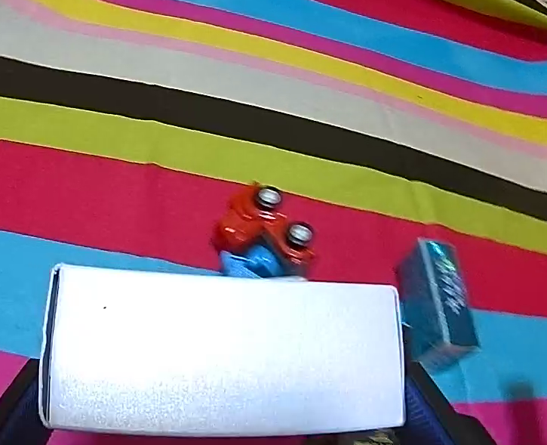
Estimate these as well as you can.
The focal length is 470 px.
Q1. camera to the point at (90, 46) distance pls
Answer in a sentence.
A1. It's 333 mm away.

Q2. How far is the point at (241, 310) from where the picture was taken? Tell me briefly.
A2. Looks like 100 mm.

Q3. Please give distance of the point at (173, 411) from the point at (241, 310). Tell me briefly.
A3. 26 mm or so.

Q4. For this image, determine the depth of the point at (37, 378). Answer in a sentence.
A4. The camera is 88 mm from the point at (37, 378).

Q5. Is the point at (173, 411) nearer to the point the photo was taken from than the point at (44, 111)?
A5. yes

Q6. Find out if the point at (47, 10) is farther than 240 mm from the camera
A6. yes

Q7. What's the range from the camera to the point at (115, 172)? Tell me briefly.
A7. Around 258 mm.

